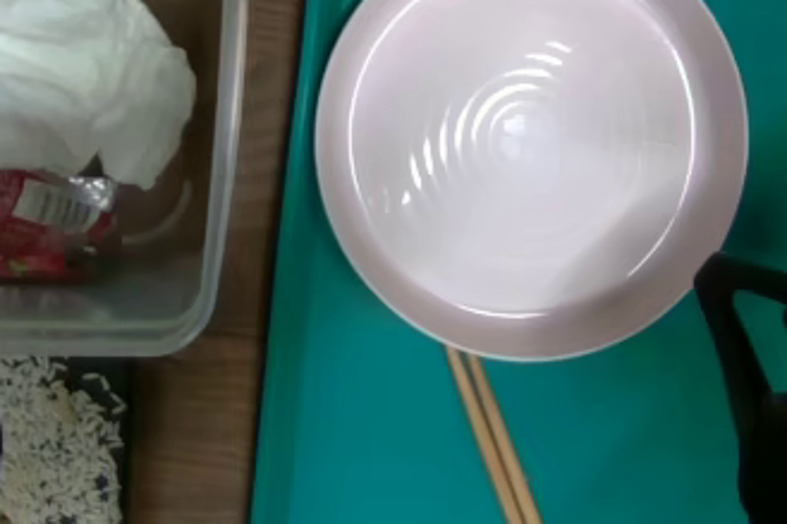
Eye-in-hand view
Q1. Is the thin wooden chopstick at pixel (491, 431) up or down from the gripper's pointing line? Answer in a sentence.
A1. In the gripper's frame, pointing straight at the thin wooden chopstick at pixel (491, 431) requires the gripper to move down.

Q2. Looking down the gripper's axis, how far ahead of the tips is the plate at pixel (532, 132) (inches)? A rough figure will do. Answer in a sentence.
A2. The remaining forward travel before the fingers are even with the plate at pixel (532, 132) is 9 in.

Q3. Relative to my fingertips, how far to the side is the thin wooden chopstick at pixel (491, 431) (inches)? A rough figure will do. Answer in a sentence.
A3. The side-to-side move that centers the gripper on the thin wooden chopstick at pixel (491, 431) is 2 in to the right.

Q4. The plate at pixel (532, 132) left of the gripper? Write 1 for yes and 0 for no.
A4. 0

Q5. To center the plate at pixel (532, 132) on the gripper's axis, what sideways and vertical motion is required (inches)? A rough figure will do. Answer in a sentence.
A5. The alignment correction needed for the plate at pixel (532, 132) in the gripper frame is 3 in to the right and 3 in down.

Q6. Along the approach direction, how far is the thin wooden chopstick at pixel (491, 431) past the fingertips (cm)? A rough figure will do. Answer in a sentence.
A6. Along the tool axis, the thin wooden chopstick at pixel (491, 431) sits beyond the tool tip by 19 cm.

